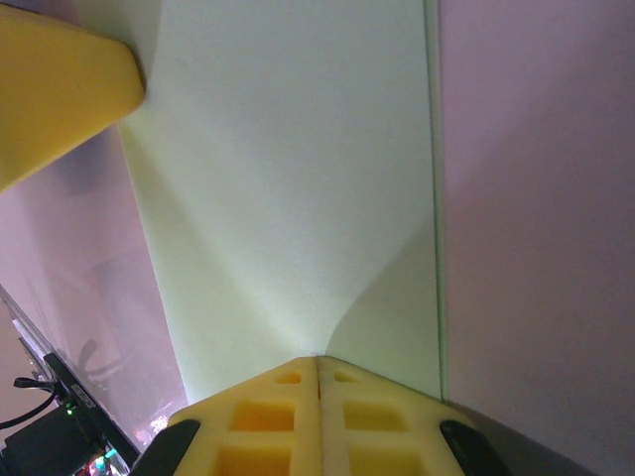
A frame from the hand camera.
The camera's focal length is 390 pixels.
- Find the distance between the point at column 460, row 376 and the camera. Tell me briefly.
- The range from the camera to the point at column 460, row 376 is 6.7cm.
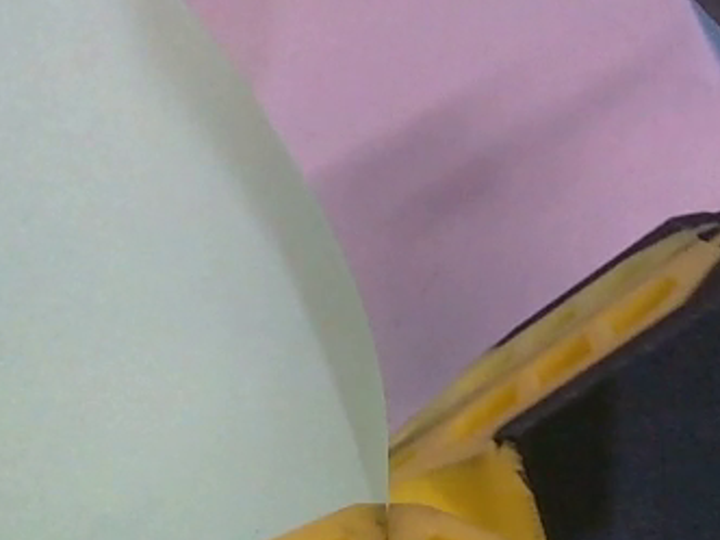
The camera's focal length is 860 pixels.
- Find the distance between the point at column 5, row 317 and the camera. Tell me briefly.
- The range from the camera to the point at column 5, row 317 is 12.1cm.
